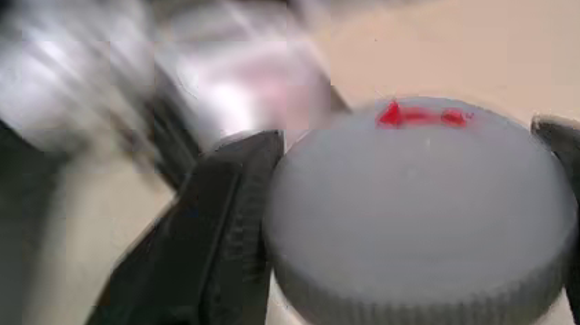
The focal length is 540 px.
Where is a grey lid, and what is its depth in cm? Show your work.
Pixel: (422, 216)
Edges: (265, 226), (575, 226)
Size in pixels = 575 − 265 = 310 px
Real size ≈ 4.5 cm
Depth = focal length × real size / size in pixels = 540 × 4.5 / 310 = 7.8 cm
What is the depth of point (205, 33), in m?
0.174
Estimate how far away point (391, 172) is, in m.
0.086
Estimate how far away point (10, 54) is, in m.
0.249
